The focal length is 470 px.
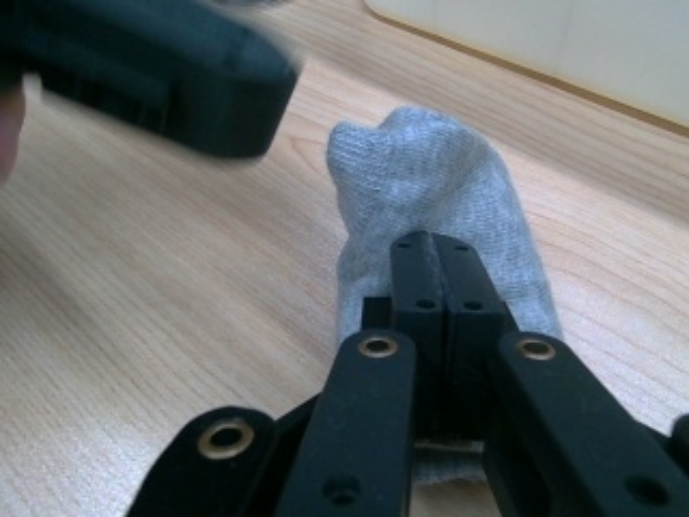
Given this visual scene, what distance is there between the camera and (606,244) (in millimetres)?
135

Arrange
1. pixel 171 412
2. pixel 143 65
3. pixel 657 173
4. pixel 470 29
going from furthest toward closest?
1. pixel 470 29
2. pixel 657 173
3. pixel 171 412
4. pixel 143 65

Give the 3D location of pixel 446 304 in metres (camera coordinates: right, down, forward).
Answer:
(0.017, 0.008, 0.076)

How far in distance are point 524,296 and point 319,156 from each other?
100mm

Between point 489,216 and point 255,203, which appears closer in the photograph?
point 489,216

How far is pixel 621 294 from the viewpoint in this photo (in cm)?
12.5

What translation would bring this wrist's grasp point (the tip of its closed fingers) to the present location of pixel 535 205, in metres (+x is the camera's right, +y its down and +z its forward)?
(0.042, -0.024, 0.036)

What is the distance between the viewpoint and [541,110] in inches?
6.81

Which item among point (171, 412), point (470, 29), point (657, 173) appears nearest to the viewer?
point (171, 412)

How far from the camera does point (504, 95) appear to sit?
180 millimetres

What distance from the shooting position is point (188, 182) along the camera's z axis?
0.171 metres

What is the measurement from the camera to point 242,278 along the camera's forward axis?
5.67 inches

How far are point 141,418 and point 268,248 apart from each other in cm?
5.8

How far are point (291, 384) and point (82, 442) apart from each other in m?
0.052

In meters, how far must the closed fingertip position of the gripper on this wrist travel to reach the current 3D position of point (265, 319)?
0.049

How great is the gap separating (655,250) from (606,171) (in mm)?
34

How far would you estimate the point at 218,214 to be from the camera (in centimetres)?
16.0

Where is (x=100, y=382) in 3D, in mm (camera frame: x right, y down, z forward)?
(-64, 33, 130)

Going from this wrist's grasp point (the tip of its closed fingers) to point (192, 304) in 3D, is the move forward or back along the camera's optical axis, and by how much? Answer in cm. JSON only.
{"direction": "forward", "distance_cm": 3.0}

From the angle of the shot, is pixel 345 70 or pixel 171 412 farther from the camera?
pixel 345 70

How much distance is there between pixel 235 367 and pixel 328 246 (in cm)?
4.5

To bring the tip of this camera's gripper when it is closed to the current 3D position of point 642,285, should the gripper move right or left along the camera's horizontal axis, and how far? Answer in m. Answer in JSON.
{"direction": "right", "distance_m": 0.065}

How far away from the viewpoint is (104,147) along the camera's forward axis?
0.613ft

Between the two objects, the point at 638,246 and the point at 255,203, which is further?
the point at 255,203

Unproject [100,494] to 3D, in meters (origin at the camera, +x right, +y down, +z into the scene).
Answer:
(-0.056, 0.055, 0.113)

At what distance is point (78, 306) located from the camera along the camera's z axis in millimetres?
145

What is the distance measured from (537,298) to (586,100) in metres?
0.117
